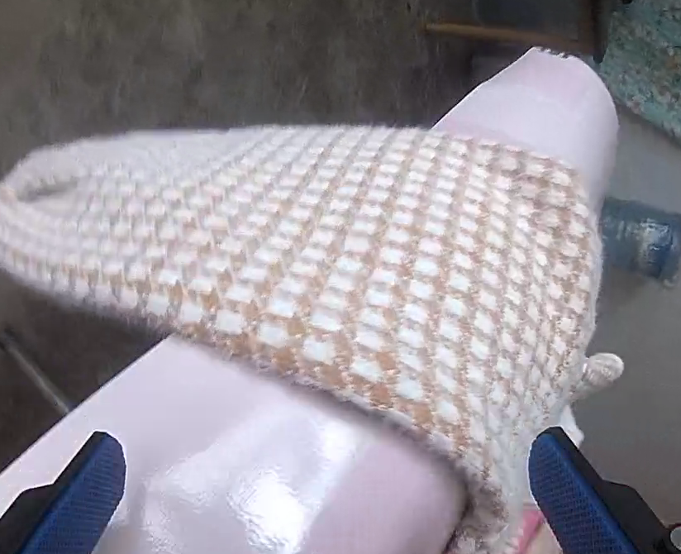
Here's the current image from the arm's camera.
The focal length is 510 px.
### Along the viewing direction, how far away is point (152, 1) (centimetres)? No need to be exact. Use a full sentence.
The estimated depth of point (152, 1) from the camera is 49 cm.

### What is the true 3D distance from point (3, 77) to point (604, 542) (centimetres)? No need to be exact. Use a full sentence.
In the real scene, point (3, 77) and point (604, 542) are separated by 53 cm, point to point.

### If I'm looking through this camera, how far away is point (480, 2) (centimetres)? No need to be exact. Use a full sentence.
From where the picture was taken, point (480, 2) is about 133 cm away.

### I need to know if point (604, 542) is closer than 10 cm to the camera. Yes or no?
Yes.

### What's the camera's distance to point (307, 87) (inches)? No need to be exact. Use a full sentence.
The estimated depth of point (307, 87) from the camera is 30 in.

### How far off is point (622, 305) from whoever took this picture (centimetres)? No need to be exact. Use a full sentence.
The depth of point (622, 305) is 188 cm.

